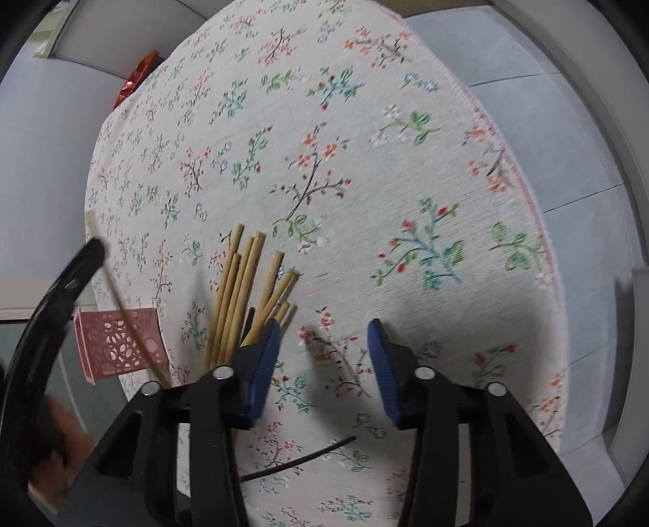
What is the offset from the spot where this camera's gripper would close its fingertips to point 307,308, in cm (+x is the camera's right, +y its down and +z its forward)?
(-1.1, -1.0, 2.1)

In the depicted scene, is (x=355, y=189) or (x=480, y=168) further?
(x=355, y=189)

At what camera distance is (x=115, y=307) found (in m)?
0.311

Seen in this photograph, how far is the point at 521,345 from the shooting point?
9.4cm

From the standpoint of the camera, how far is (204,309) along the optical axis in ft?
0.642

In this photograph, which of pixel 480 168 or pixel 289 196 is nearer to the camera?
pixel 480 168

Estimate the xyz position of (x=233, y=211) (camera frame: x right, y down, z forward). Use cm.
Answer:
(-7.0, -4.1, 18.1)

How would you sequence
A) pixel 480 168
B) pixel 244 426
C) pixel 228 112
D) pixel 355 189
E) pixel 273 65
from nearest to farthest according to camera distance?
pixel 244 426, pixel 480 168, pixel 355 189, pixel 273 65, pixel 228 112

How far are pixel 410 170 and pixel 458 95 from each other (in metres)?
0.061

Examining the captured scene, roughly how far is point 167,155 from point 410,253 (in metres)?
0.285

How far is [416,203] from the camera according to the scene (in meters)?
0.122

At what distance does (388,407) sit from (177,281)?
8.71 inches

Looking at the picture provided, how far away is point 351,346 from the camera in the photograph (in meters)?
0.137

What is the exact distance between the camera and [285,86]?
6.38 inches

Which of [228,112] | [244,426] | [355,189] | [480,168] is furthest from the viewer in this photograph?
[228,112]

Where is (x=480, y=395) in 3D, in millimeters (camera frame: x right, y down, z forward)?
(54, 45, 65)

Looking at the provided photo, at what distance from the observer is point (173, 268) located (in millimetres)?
219

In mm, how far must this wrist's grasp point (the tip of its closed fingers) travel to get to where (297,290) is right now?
37

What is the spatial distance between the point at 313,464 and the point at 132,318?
0.232 meters

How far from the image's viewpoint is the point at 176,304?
217mm

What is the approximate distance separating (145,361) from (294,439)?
18.3cm

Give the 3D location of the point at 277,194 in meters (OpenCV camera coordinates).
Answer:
(-0.031, -0.047, 0.161)

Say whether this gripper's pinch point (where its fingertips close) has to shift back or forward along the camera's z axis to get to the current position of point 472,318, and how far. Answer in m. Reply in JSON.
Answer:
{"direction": "back", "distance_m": 0.021}

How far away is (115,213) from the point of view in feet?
1.007

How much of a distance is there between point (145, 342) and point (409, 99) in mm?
325

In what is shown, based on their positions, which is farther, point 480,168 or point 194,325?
point 194,325

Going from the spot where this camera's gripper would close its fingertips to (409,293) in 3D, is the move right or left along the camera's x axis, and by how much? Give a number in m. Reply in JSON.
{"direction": "right", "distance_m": 0.043}
